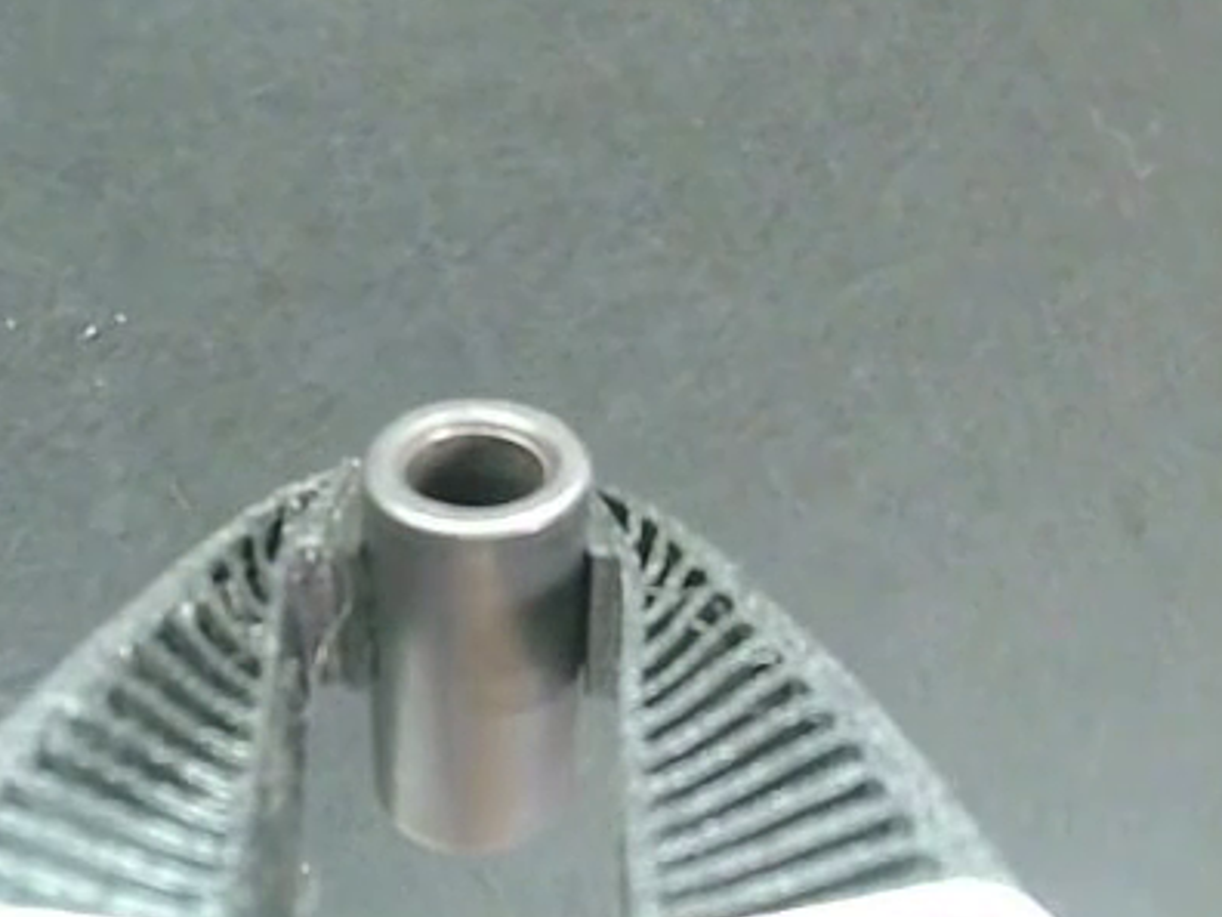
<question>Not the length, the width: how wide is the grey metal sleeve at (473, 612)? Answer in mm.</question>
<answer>19 mm or so.</answer>
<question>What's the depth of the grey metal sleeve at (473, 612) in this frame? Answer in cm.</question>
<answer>Estimated at 12 cm.</answer>
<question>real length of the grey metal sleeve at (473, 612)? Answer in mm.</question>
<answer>It's 43 mm long.</answer>
